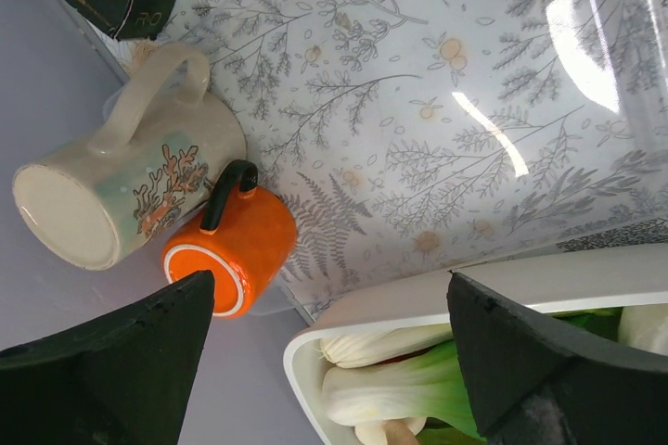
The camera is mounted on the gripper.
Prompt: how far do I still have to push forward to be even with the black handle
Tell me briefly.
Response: 149 mm forward.

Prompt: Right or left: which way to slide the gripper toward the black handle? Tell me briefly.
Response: Left for the black handle.

